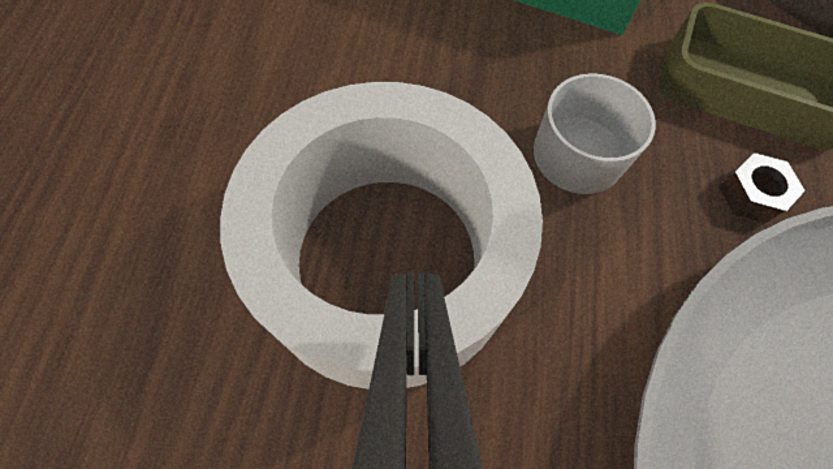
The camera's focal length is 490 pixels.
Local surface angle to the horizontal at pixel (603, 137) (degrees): 1
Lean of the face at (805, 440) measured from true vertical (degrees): 90
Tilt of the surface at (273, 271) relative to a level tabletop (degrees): 0
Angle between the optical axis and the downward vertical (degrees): 24
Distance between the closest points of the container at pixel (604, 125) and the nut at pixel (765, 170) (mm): 44
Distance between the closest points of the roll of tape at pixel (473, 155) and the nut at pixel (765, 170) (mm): 105
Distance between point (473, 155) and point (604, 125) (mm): 99
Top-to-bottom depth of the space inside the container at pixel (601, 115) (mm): 28
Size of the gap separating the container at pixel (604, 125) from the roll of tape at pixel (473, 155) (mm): 29
